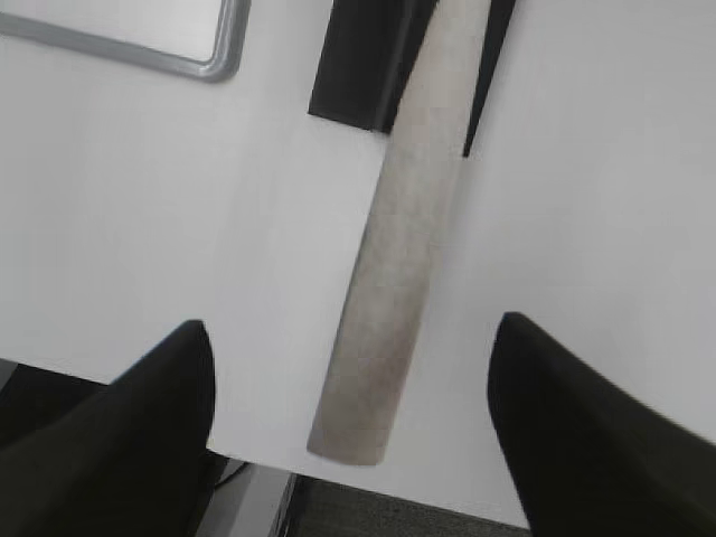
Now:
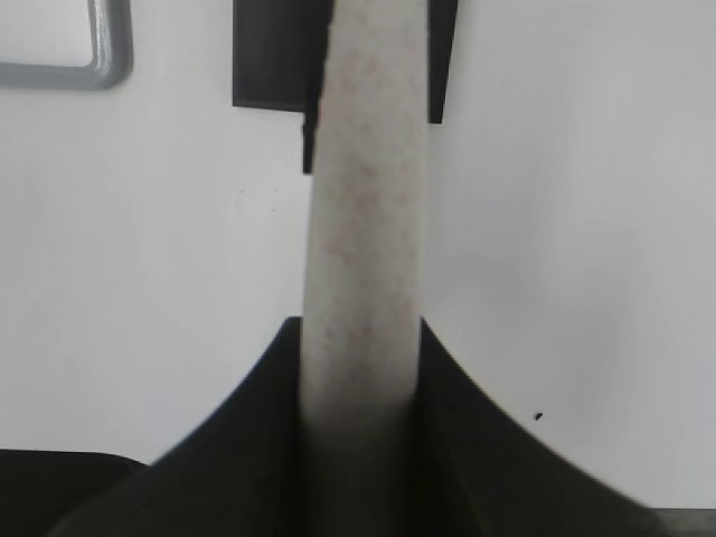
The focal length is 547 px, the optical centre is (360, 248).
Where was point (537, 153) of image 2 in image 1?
[539, 194]
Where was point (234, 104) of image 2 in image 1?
[309, 112]
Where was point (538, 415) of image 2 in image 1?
hidden
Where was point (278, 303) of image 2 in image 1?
[307, 281]
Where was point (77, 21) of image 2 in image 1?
[206, 28]
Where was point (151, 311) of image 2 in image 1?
[202, 269]
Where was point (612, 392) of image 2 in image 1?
hidden
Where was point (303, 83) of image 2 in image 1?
[366, 104]
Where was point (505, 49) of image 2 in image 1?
[525, 108]
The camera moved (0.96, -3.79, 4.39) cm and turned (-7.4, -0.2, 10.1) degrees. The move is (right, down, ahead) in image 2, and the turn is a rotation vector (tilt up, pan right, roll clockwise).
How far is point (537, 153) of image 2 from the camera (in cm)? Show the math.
In image 1: (539, 194)
Lens distortion: small
Corrected for the turn = (539, 194) rotated by (7.4, 0.2, -10.1) degrees = (527, 90)
Disparity in y = 90 - 153 = -63 px
Pixels from centre = 90 - 248 = -158 px
Depth = (focal length × move down - pixels from centre × move ahead) / disparity = (547 × (-3.79) - (-158) × 4.39) / (-63) = (-2073.13 - (-693.62)) / (-63) = -1379.51 / (-63) = 21.9 cm
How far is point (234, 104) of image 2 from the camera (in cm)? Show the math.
In image 1: (309, 112)
Lens distortion: small
Corrected for the turn = (309, 112) rotated by (7.4, 0.2, -10.1) degrees = (279, 46)
Disparity in y = 46 - 104 = -58 px
Pixels from centre = 46 - 248 = -202 px
Depth = (focal length × move down - pixels from centre × move ahead) / disparity = (547 × (-3.79) - (-202) × 4.39) / (-58) = (-2073.13 - (-886.78)) / (-58) = -1186.35 / (-58) = 20.5 cm
